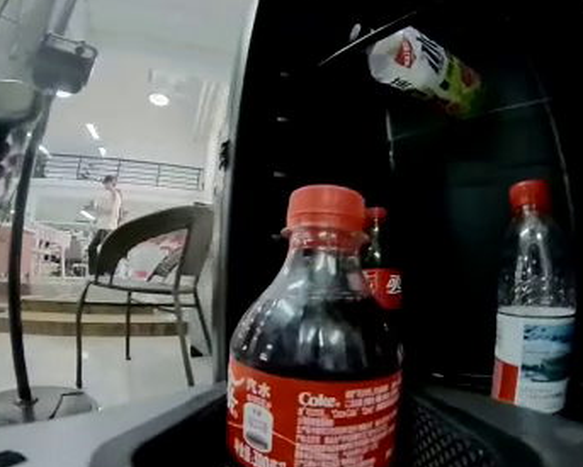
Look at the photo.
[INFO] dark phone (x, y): can't see any dark phone
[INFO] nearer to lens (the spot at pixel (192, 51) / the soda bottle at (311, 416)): the soda bottle at (311, 416)
